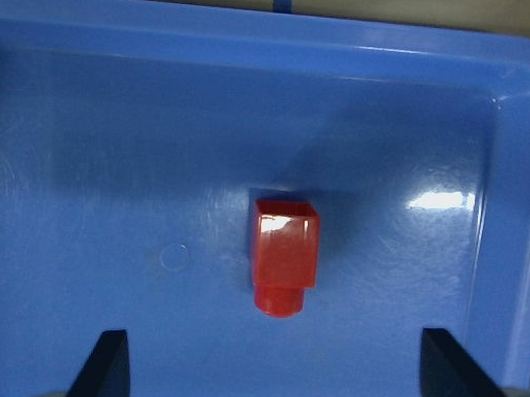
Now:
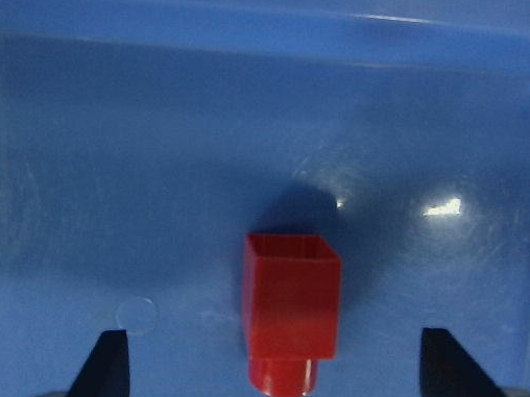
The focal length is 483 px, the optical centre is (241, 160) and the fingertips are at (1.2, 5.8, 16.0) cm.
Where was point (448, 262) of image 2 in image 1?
[408, 226]
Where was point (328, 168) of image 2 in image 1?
[317, 152]
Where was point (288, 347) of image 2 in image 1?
[281, 278]
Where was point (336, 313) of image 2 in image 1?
[316, 254]
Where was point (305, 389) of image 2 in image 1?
[294, 309]
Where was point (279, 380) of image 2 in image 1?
[275, 302]
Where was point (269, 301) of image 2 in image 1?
[268, 244]
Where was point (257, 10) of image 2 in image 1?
[264, 41]
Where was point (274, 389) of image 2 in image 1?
[272, 308]
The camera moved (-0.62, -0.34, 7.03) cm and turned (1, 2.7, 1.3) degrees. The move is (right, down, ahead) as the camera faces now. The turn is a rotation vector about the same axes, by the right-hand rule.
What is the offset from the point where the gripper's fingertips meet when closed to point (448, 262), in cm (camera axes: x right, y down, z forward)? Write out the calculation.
Same point in image 1: (408, 226)
Lens distortion: small
Corrected for the turn = (408, 226) rotated by (-1, -2.7, -1.3) degrees = (385, 230)
Parallax in x = 385 − 448 = -63 px
Pixels from centre = 385 − 241 = 144 px
Depth = (focal length × move right − pixels from centre × move ahead) / parallax = (483 × (-0.62) − 144 × 7.03) / (-63) = (-299.46 − 1012.32) / (-63) = -1311.78 / (-63) = 20.8 cm
Right of the camera = (x − centre x) × depth / focal length = (448 − 241) × 20.8 / 483 = 8.9 cm
Down from the camera = (y − centre y) × depth / focal length = (262 − 160) × 20.8 / 483 = 4.4 cm
From the fingertips = (right, down, depth) − fingertips = (8.9, 4.4, 20.8) − (1.2, 5.8, 16.0) = (7.7, -1.4, 4.8) cm
Between the fingers? no
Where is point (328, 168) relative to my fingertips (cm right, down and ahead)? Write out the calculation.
Same point in image 1: (317, 152)
Lens distortion: small
Corrected for the turn = (317, 152) rotated by (-1, -2.7, -1.3) degrees = (294, 159)
Parallax in x = 294 − 328 = -34 px
Pixels from centre = 294 − 241 = 53 px
Depth = (focal length × move right − pixels from centre × move ahead) / parallax = (483 × (-0.62) − 53 × 7.03) / (-34) = (-299.46 − 372.59) / (-34) = -672.05 / (-34) = 19.8 cm
Right of the camera = (x − centre x) × depth / focal length = (328 − 241) × 19.8 / 483 = 3.6 cm
Down from the camera = (y − centre y) × depth / focal length = (168 − 160) × 19.8 / 483 = 0.3 cm
From the fingertips = (right, down, depth) − fingertips = (3.6, 0.3, 19.8) − (1.2, 5.8, 16.0) = (2.4, -5.5, 3.8) cm
Between the fingers? no
